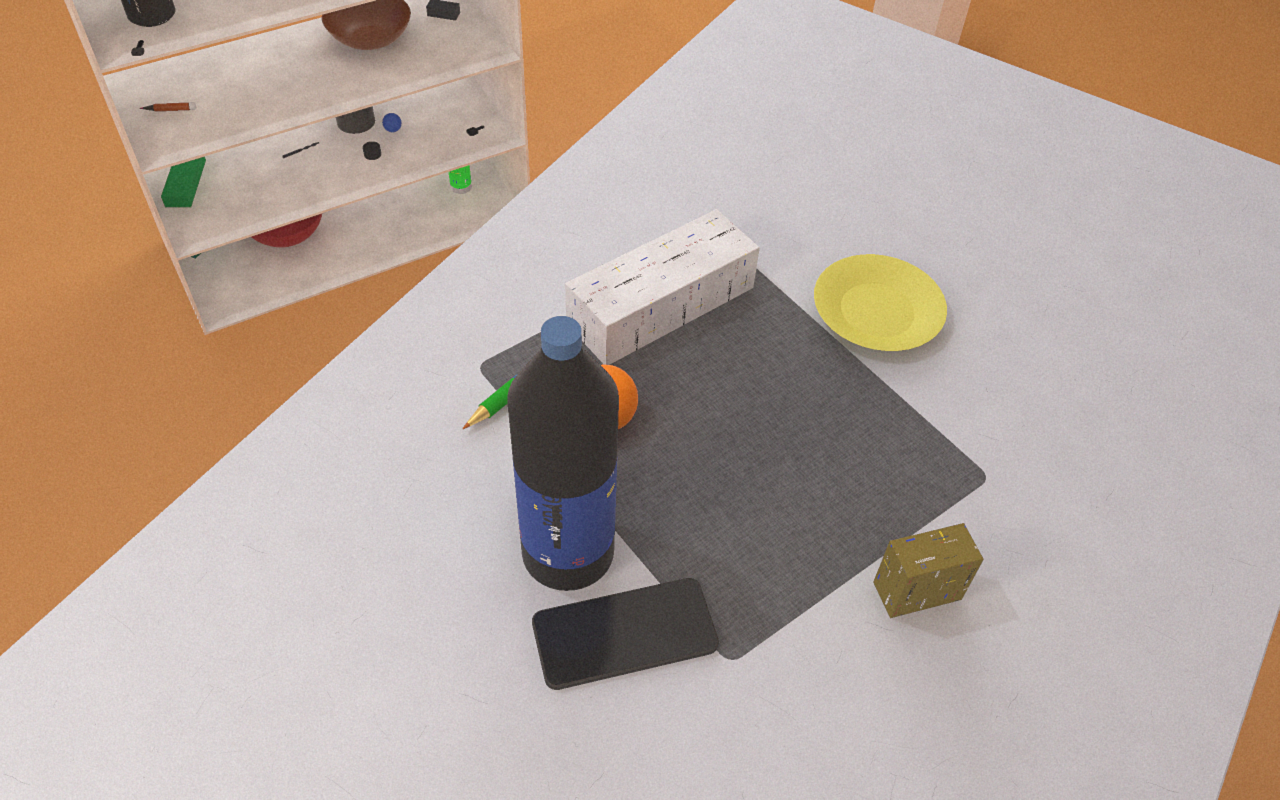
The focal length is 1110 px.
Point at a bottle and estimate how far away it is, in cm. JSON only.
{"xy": [565, 459], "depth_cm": 86.5}
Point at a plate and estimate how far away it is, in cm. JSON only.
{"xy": [880, 302], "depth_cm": 126.7}
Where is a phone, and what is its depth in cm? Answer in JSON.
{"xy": [623, 633], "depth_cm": 99.4}
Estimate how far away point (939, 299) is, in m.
1.25
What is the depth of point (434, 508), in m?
1.08
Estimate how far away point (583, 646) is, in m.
0.98
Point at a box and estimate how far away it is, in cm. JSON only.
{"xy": [661, 285], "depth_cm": 118.7}
